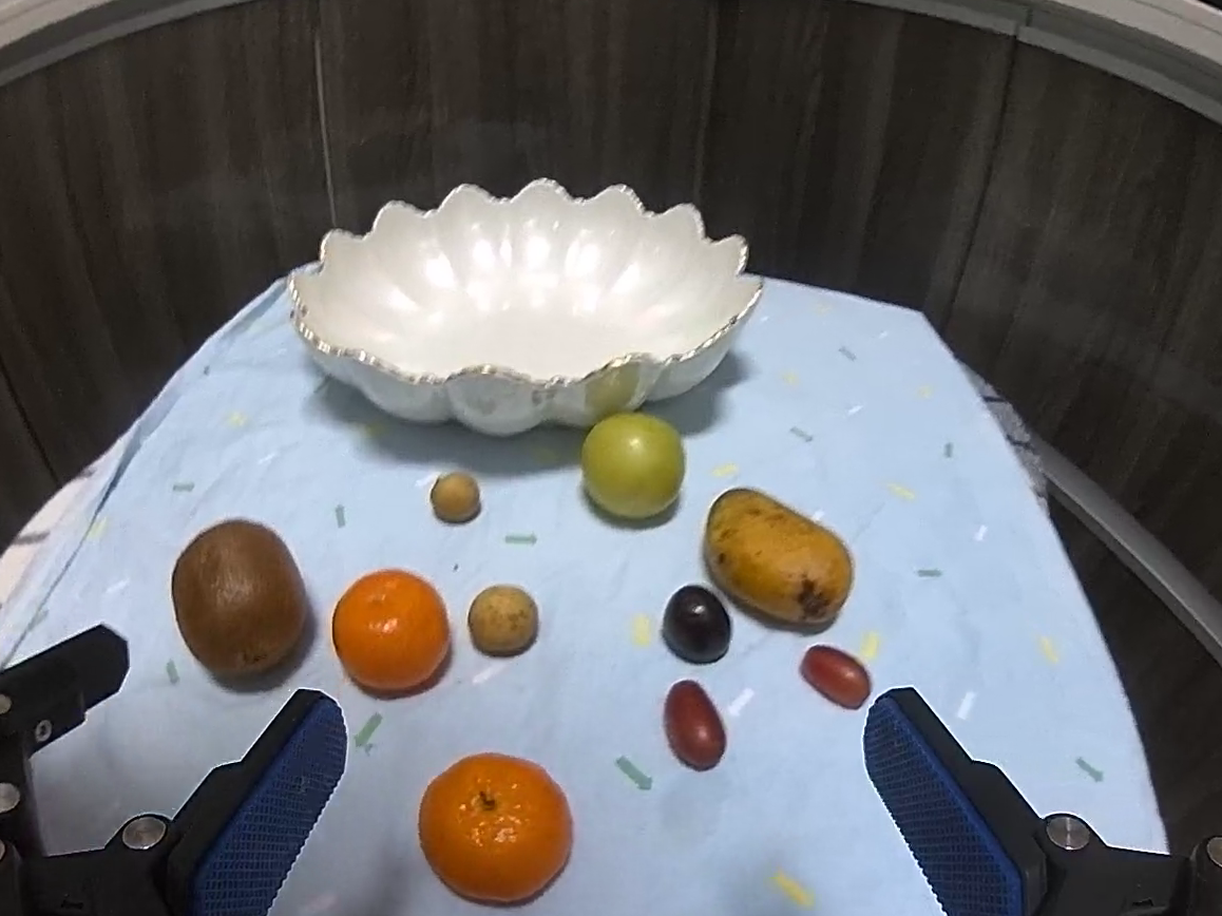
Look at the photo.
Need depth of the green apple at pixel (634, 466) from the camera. 28.1 cm
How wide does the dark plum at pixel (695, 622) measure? 2.6 cm
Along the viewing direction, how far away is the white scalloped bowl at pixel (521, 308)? 44.4 cm
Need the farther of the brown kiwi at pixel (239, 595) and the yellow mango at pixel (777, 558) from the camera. the yellow mango
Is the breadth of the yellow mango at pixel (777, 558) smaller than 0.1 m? yep
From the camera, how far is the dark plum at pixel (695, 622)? 23.9 cm
